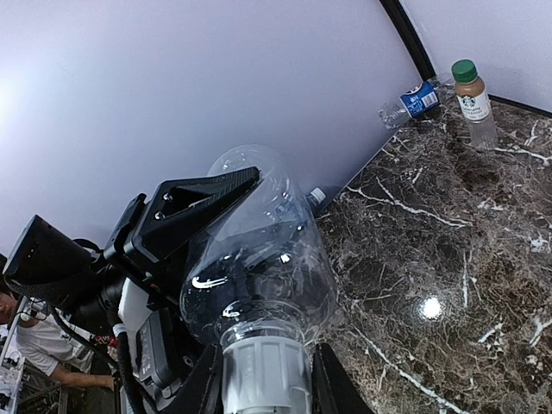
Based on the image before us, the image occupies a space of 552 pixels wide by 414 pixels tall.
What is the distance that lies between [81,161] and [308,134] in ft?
1.49

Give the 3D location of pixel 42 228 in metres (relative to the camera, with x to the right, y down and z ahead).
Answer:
(-0.169, 0.015, 0.177)

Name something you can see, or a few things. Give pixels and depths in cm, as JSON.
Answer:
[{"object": "green-capped brown bottle", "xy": [473, 103], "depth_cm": 36.4}, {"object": "cap", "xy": [263, 363], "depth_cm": 7.8}, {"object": "blue-labelled bottle", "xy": [413, 101], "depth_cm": 56.6}]

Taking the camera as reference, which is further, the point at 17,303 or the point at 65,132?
the point at 17,303

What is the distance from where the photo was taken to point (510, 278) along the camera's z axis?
30.0cm

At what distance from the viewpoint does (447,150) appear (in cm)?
49.3

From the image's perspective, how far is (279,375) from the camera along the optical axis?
0.07m

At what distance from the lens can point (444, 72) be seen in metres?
0.58

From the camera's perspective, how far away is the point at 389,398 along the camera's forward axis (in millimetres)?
321

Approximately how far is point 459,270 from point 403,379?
17.6 cm

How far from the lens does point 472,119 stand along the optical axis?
39.4 cm

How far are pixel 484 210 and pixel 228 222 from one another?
42.8 cm

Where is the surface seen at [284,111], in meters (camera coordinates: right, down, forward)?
(0.032, -0.190, 0.564)

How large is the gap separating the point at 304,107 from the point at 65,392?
139.86 inches

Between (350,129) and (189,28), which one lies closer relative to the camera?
(189,28)

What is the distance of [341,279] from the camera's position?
501 millimetres

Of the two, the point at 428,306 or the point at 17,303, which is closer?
the point at 428,306

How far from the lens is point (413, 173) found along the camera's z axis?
0.52 metres
